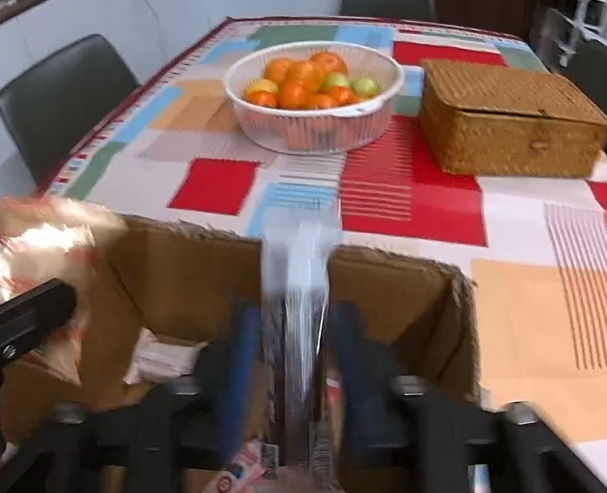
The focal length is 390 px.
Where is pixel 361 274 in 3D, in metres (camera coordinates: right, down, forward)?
(0.029, 0.014, 0.191)

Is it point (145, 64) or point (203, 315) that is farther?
point (145, 64)

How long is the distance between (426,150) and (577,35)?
1.693m

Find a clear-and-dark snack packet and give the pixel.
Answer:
(298, 341)

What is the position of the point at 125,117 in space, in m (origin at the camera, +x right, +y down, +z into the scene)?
(-0.312, -0.220, 0.594)

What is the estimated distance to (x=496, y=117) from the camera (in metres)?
0.380

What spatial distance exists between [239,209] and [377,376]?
363mm

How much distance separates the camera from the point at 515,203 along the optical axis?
0.406 meters

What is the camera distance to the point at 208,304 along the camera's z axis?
9.93 inches

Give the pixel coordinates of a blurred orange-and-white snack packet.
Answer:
(52, 254)

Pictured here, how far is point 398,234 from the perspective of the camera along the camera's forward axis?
389 millimetres

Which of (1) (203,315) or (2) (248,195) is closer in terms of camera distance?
(1) (203,315)

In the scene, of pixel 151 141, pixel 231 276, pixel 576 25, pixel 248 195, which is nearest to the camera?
pixel 231 276

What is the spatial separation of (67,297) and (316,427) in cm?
9.4

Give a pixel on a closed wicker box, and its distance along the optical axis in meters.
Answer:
(508, 117), 0.379 meters

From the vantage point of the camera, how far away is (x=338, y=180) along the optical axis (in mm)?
450

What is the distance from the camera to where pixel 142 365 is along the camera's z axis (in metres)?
0.268

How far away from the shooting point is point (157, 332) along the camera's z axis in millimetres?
301

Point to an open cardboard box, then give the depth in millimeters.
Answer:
[439, 329], 199 millimeters

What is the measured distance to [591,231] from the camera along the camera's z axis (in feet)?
1.204

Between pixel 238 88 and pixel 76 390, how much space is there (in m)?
0.457
